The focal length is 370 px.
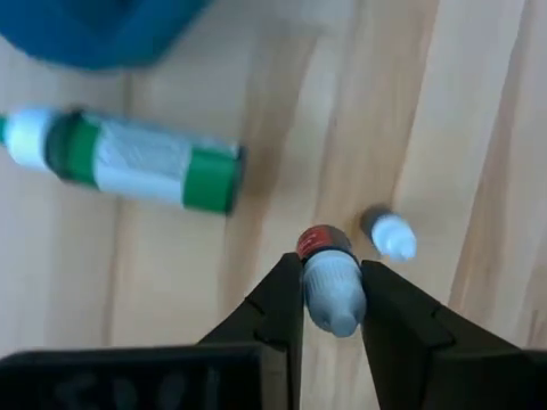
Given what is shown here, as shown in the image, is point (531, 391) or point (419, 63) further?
point (419, 63)

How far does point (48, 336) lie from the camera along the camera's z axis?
0.683 ft

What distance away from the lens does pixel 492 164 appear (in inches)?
7.54

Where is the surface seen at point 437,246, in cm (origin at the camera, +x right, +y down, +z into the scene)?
(9.2, 2.3, 20.1)

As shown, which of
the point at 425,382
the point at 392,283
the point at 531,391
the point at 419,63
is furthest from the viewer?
the point at 419,63

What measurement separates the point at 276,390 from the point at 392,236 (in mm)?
118

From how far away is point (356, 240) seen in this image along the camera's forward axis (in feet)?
0.654

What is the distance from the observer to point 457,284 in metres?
0.205

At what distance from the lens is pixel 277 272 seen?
0.091m

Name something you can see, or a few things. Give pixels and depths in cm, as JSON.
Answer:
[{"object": "small food coloring bottle", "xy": [331, 293], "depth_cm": 8.6}, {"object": "green bottle", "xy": [121, 162], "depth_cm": 15.6}]

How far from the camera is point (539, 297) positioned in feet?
0.681

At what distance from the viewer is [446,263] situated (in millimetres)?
203

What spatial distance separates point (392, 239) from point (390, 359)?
86 millimetres

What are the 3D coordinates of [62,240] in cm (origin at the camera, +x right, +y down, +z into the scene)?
(-10.8, 1.9, 19.7)

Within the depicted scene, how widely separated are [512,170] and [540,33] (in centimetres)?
7.1

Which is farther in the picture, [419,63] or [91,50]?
[419,63]

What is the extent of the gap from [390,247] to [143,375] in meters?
0.139

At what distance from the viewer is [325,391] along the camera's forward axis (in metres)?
0.217
